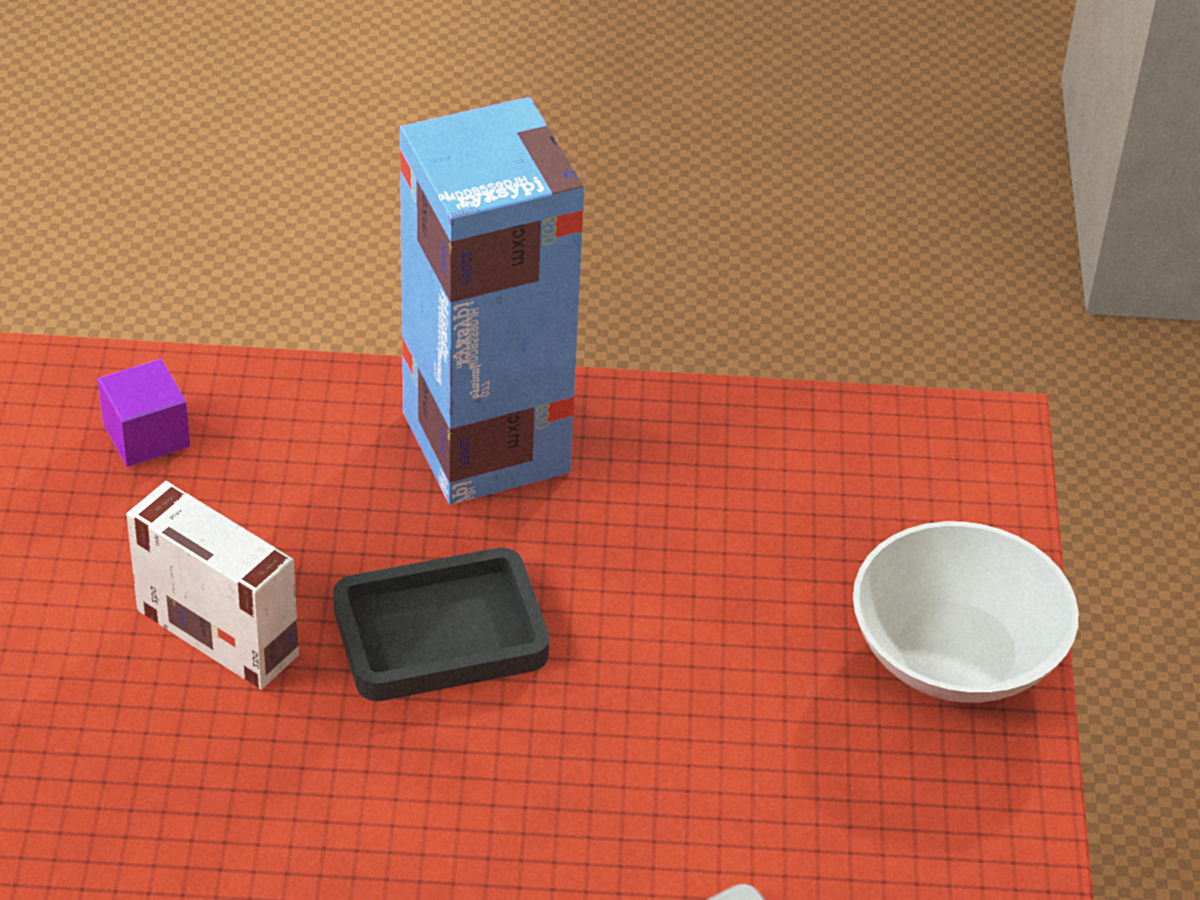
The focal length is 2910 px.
**Question:** 2 meters: is the bowl at (965, 611) farther than that from the camera? Write 1 for yes and 0 for no.
**Answer:** 0

**Question:** depth from camera for the box at (214, 584)
**Answer:** 1.43 meters.

**Question:** Give the 3D distance separating the bowl at (965, 611) and the box at (214, 584).
**Answer:** 0.39 meters.

**Question:** Checking: how far is the point at (509, 352) from my camera right now?
**Answer:** 1.49 meters.

**Question:** From the camera's point of view, is the point at (550, 292) or the point at (1085, 614) farther away?
**Answer:** The point at (1085, 614).

**Question:** Say the depth of the cube at (144, 412).
**Answer:** 1.55 meters.

**Question:** what is distance of the point at (254, 648) to the camera
**Answer:** 1.44 meters.

